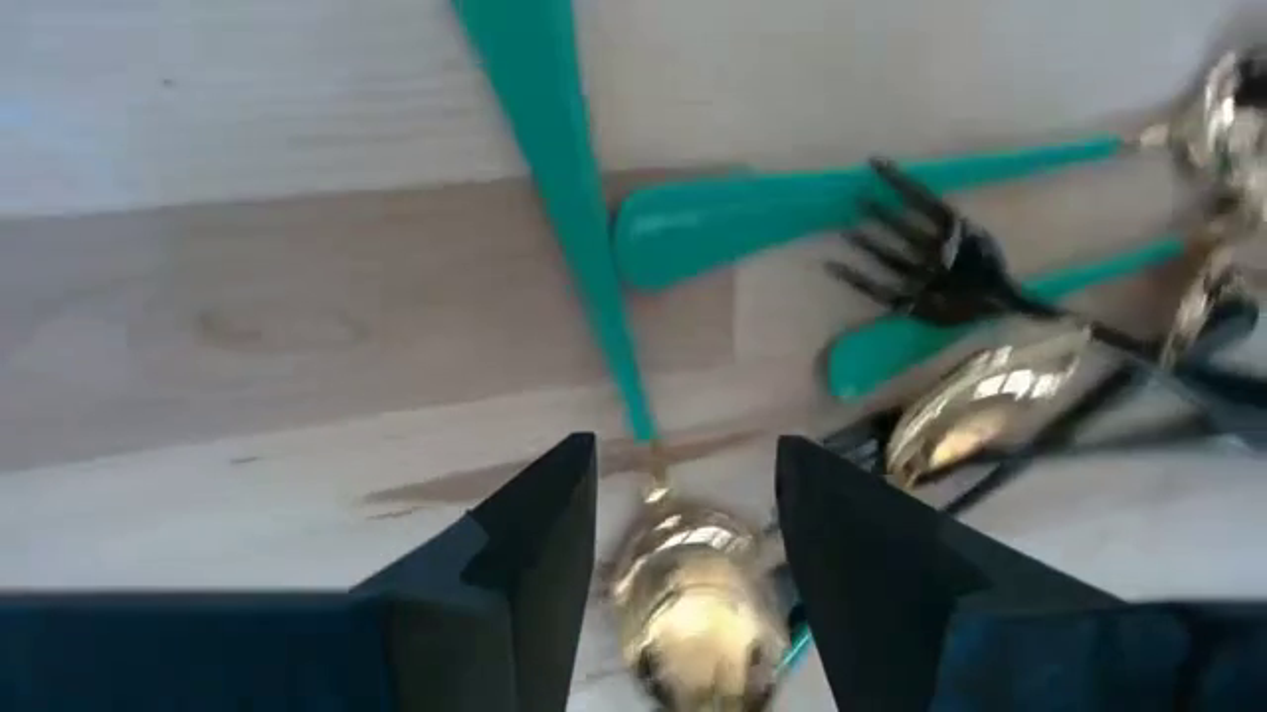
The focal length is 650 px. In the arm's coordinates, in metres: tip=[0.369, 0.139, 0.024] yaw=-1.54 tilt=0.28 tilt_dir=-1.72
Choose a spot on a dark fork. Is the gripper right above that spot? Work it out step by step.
Dark fork: pixel (933, 248)
Going straight down, the gripper lands at: (644, 388)
Error right in the image ≈ 0.065 m
Error up in the image ≈ 0.026 m
Image right, in the arm's axes = (cos(yaw), sin(yaw)) = (cos(-1.54), sin(-1.54)) = (0.031, -1.000)
Image up, in the arm's axes = (-sin(yaw), cos(yaw)) = (1.000, 0.031)
Move = error right · image right + error up · image up = 0.065 · (0.031, -1.000) + 0.026 · (1.000, 0.031) = (0.028, -0.064) m
New position = tip + move = (0.369, 0.139) + (0.028, -0.064) = (0.397, 0.075) m
Length of the move = √(0.028² + (-0.064)²) = 0.070 m
Lined up (within 0.02 m)? 0.070 ≥ 0.02, so no
